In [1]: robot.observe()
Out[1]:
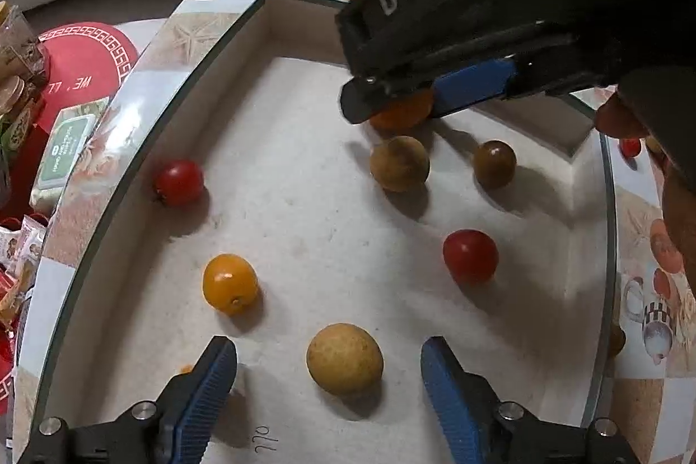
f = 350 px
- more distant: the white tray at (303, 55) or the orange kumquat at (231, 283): the white tray
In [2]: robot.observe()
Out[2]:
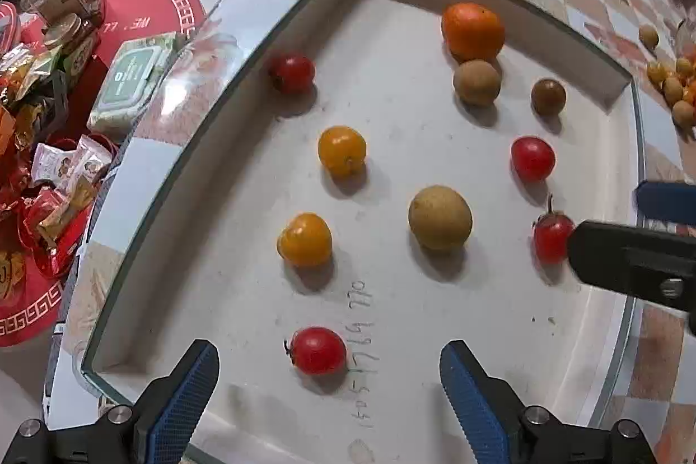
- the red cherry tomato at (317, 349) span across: 2.2 centimeters
